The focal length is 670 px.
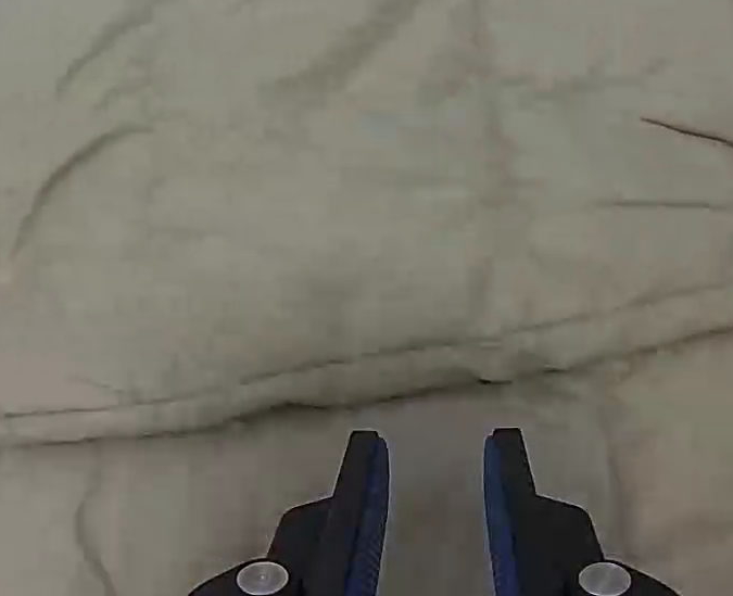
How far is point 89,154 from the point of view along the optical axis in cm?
18.6

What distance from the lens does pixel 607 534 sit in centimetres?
15.2

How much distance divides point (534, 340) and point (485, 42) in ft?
0.310

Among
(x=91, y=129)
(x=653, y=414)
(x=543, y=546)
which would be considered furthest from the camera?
(x=91, y=129)

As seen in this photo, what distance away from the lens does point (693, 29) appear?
19.7 centimetres

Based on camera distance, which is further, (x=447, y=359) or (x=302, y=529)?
(x=447, y=359)

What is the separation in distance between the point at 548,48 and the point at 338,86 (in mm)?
68

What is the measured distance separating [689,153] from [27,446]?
0.691 feet

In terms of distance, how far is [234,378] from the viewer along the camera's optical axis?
0.165m

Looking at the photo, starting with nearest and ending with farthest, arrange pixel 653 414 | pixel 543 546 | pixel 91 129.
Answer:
pixel 543 546, pixel 653 414, pixel 91 129

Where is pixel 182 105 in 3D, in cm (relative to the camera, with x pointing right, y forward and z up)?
(-5.5, 18.6, 5.6)

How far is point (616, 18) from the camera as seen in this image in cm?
19.8

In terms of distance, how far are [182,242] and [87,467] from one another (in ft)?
0.215

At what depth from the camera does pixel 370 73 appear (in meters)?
0.191

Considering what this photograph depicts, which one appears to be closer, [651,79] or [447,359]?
[447,359]

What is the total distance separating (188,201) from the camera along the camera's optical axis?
0.585 ft

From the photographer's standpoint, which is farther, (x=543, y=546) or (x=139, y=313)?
(x=139, y=313)

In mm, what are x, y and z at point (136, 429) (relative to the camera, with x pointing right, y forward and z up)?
(-60, 164, -34)

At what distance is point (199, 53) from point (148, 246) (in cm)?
6.2

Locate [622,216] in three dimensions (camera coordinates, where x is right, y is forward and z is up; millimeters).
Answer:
(71, 177, 23)

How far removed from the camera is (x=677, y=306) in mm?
173

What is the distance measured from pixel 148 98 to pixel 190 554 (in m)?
0.128

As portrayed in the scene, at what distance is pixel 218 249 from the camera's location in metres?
0.174
